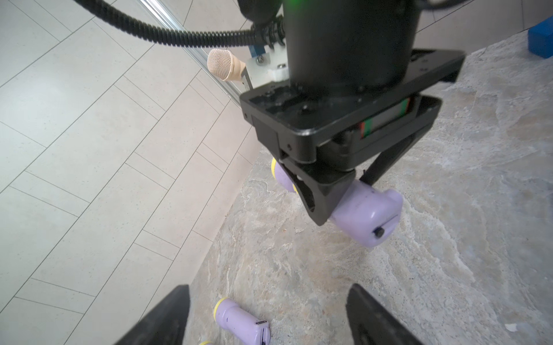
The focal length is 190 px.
front-most of point (117, 103), point (498, 212): point (498, 212)
sensor-to-point (195, 164) distance: 627 mm
point (429, 107) depth estimate: 104 mm
camera depth of point (418, 92): 92 mm
point (332, 191) range from camera: 103 mm
Distance (point (498, 212), point (332, 191)): 219 mm
distance point (113, 297) to point (195, 164): 387 mm
point (113, 297) z distance from camera: 489 mm
